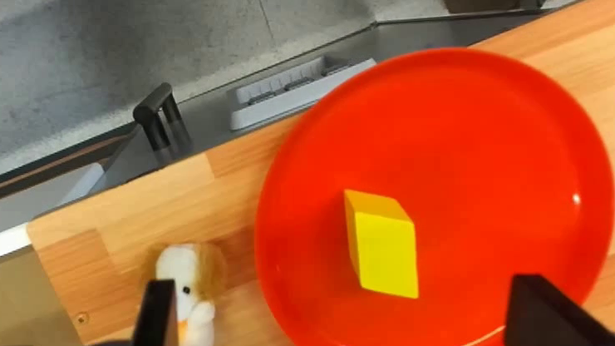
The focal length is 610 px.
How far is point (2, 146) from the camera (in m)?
0.903
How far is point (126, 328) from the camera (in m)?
0.342
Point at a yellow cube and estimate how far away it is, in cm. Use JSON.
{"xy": [386, 255], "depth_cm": 27.7}
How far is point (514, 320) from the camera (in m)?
0.159
